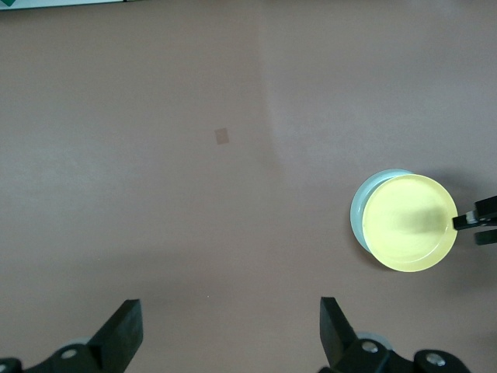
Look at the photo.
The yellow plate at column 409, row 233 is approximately 16.4 cm in width.
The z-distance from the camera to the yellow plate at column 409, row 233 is 56.2 cm.
